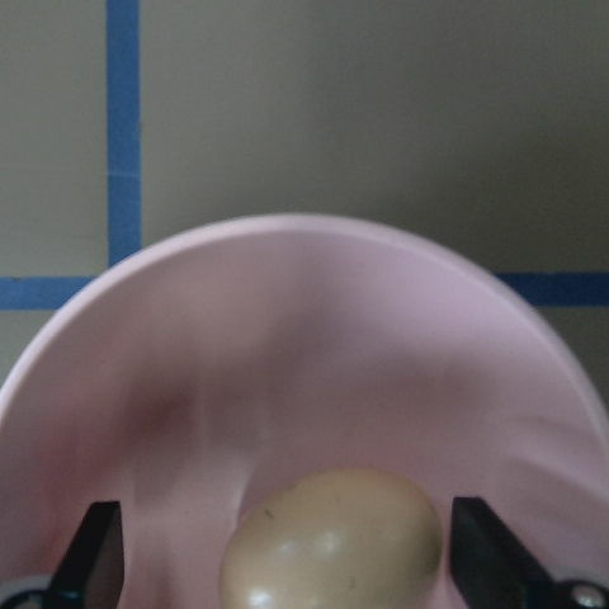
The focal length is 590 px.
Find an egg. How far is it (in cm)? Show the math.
Position in the image: (350, 538)
Edges: (231, 538), (440, 538)
Size in pixels = 440 - 231 = 209 px
Physical size ≈ 5.2 cm
Distance = focal length × physical size / size in pixels = 590 × 5.2 / 209 = 14.7 cm
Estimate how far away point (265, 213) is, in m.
0.17
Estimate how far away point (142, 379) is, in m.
0.16
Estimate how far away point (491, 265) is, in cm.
17.3
